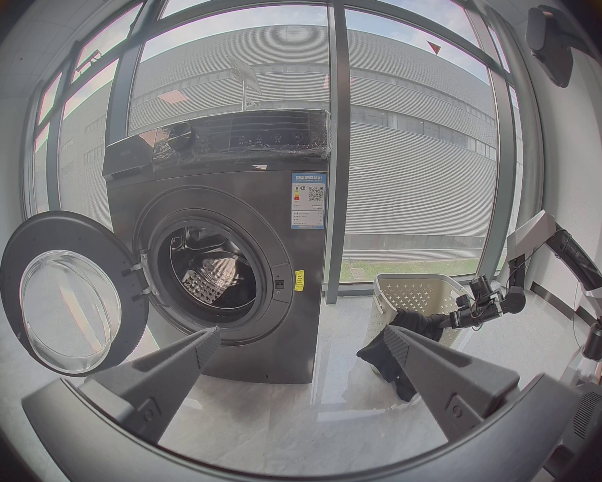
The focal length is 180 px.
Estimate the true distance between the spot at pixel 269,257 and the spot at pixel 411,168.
Close to 1.032 m.
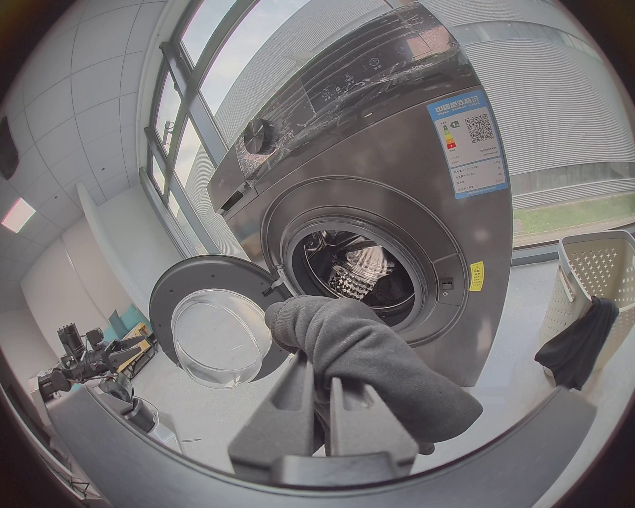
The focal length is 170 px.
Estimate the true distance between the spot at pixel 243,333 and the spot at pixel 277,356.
Close to 0.156 m.
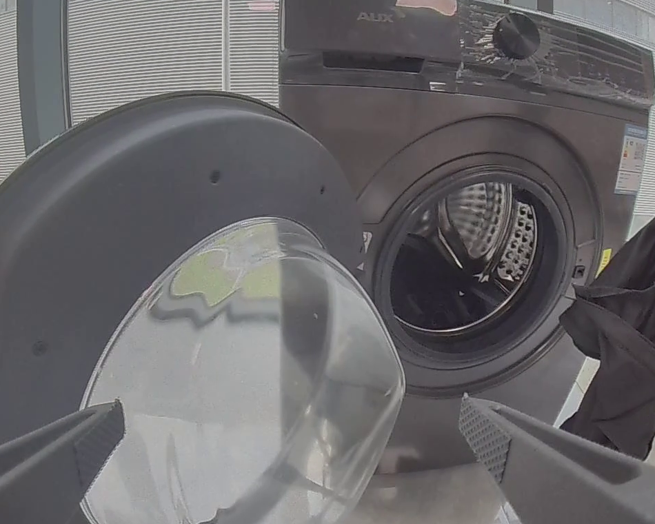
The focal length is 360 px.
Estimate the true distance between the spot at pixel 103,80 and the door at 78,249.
Close to 1.086 m.
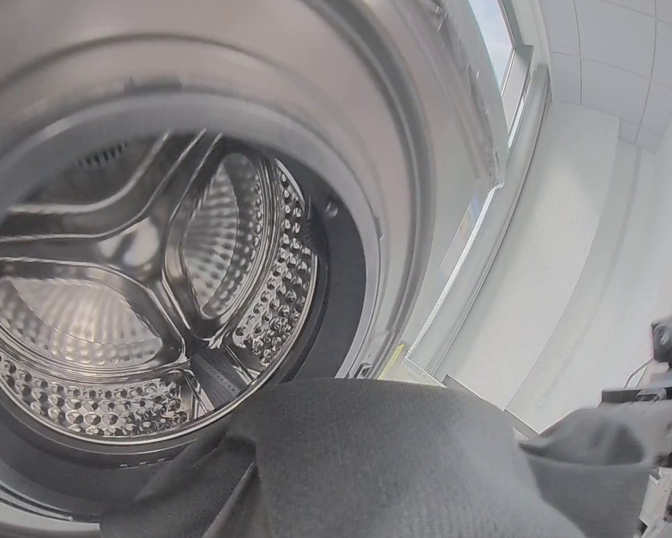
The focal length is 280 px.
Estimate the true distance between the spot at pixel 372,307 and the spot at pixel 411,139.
Close to 0.142 m.
